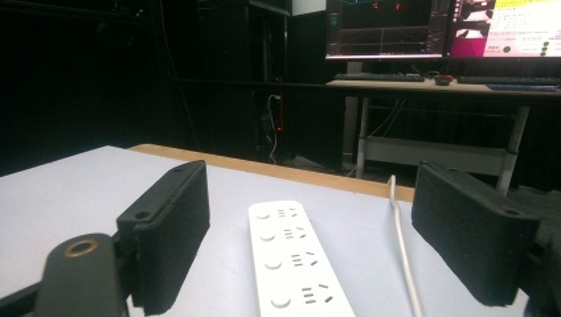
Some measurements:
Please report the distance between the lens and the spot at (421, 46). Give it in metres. 1.509m
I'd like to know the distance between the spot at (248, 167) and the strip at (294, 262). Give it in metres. 0.362m
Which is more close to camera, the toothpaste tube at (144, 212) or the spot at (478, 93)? I can't see the toothpaste tube here.
